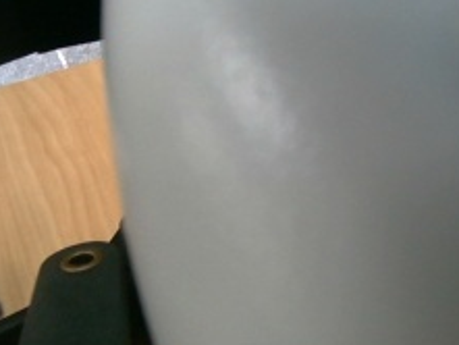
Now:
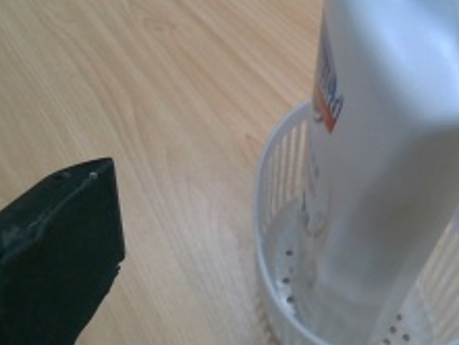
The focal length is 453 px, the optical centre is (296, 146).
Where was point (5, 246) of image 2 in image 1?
on the gripper
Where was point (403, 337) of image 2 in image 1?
out of view
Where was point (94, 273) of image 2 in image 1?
on the gripper
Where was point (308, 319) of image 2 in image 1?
out of view
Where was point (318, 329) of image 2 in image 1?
out of view
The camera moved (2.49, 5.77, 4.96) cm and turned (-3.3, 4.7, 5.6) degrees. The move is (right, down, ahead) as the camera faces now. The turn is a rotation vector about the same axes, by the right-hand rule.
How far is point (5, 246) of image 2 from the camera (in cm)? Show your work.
In image 1: it moves with the camera, so can't triangulate
Estimated depth ≈ 5.8 cm
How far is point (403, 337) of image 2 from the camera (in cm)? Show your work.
In image 1: out of view, so can't triangulate
Estimated depth ≈ 25.2 cm
